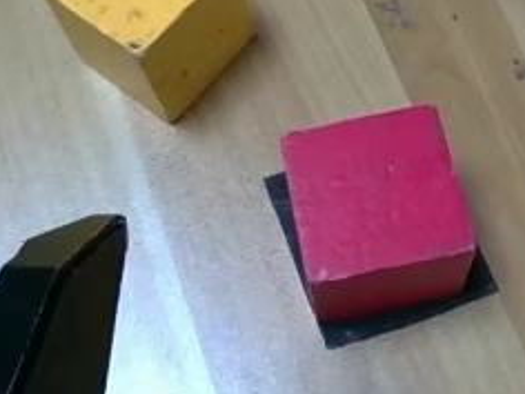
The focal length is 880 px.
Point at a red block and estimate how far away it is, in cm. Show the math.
Location: (370, 208)
Edge pixels: (296, 230), (464, 195)
Size in pixels = sqrt((464 - 296)**2 + (230 - 195)**2) = 172 px
True size ~ 4.1 cm
Depth = focal length * true size / size in pixels = 880 * 4.1 / 172 = 21.0 cm
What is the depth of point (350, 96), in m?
0.264
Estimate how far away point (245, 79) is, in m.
0.270
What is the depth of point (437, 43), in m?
0.270
